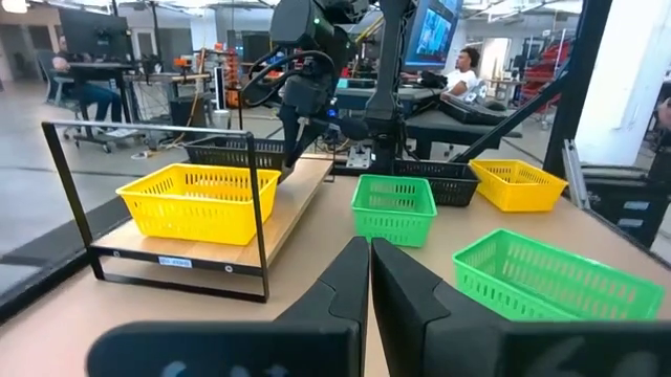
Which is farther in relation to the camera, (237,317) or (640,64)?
(640,64)

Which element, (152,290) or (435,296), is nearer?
(435,296)

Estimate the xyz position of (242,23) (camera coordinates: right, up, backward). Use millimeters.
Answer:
(-966, 1699, -3403)

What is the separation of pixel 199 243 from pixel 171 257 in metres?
0.035

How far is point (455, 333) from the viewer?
4.7 cm

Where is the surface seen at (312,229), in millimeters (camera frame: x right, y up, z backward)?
(-41, -61, -548)

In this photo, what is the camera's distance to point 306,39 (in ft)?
1.400

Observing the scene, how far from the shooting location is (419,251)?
510 millimetres

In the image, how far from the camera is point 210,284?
416 millimetres

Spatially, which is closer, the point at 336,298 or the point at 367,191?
the point at 336,298

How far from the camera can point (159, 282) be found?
0.408 meters

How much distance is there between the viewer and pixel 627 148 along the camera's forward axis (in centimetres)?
255.0

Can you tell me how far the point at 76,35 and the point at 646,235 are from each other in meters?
3.795

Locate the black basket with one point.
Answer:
(235, 153)

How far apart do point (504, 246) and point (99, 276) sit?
1.687 ft

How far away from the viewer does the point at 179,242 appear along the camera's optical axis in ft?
1.321

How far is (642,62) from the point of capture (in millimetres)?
2361

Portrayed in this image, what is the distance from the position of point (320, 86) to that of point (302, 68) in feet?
0.108
